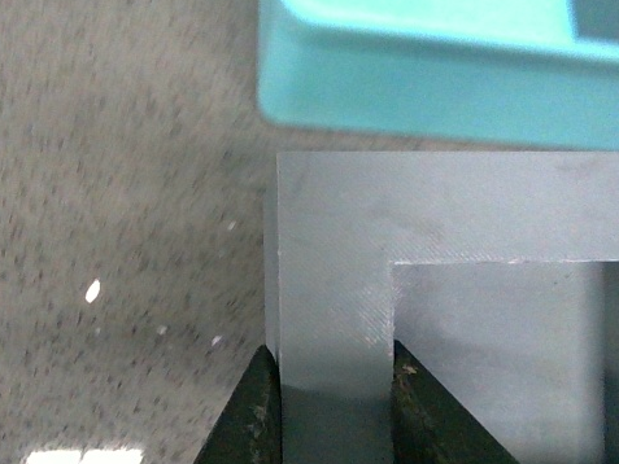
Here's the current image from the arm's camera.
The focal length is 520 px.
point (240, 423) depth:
74 mm
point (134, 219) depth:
224 mm
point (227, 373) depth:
219 mm
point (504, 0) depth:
291 mm
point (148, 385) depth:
210 mm
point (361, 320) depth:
89 mm
